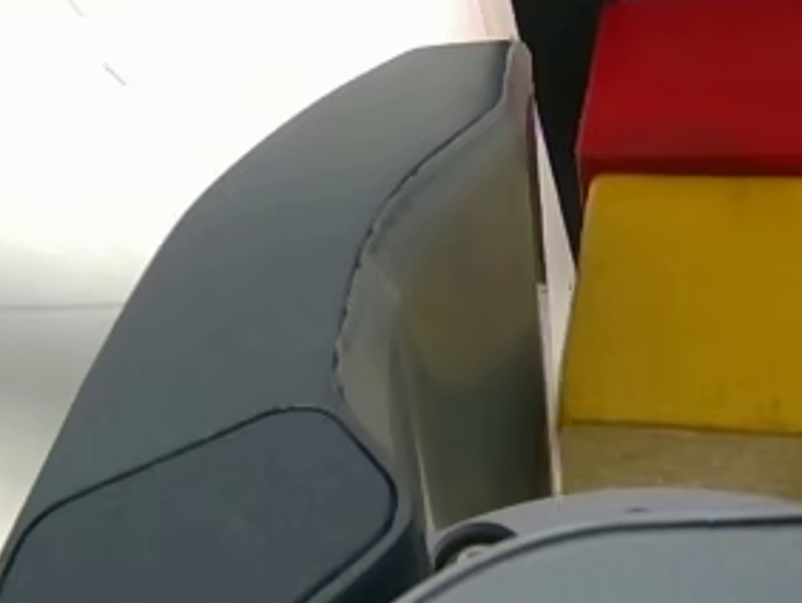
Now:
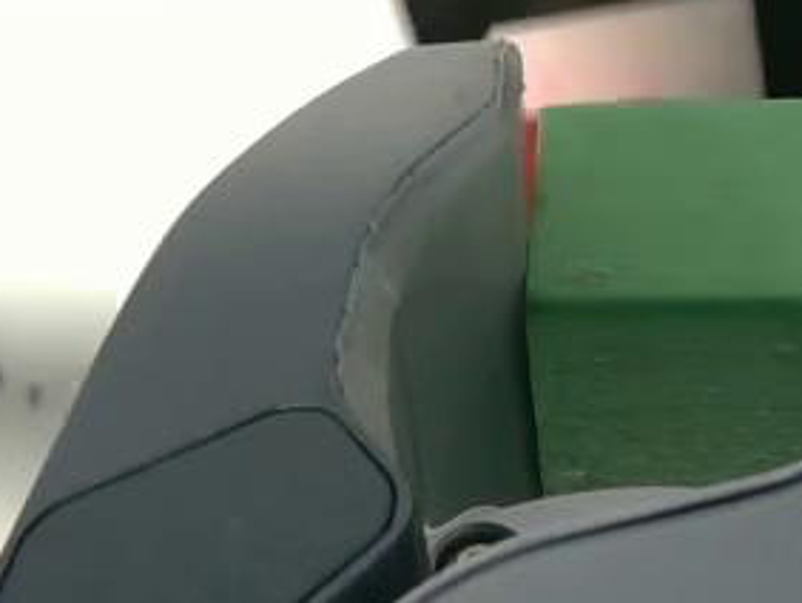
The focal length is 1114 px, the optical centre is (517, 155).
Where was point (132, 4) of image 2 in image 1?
out of view
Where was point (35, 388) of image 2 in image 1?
out of view
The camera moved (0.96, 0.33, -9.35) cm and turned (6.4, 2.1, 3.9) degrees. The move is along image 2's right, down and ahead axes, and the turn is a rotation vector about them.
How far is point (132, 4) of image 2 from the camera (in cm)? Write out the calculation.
Match in image 1: out of view, so can't triangulate
Estimated depth: about 26.5 cm
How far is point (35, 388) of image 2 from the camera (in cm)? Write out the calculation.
Match in image 1: out of view, so can't triangulate
Estimated depth: about 34.4 cm
